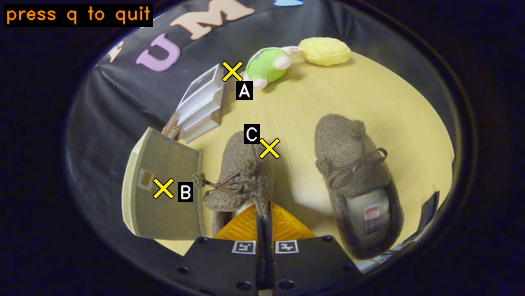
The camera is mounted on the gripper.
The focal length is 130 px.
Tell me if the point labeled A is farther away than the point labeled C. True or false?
true
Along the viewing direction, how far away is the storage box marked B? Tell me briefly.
About 20.6 centimeters from the camera.
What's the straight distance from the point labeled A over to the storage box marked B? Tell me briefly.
Around 77.4 centimeters.
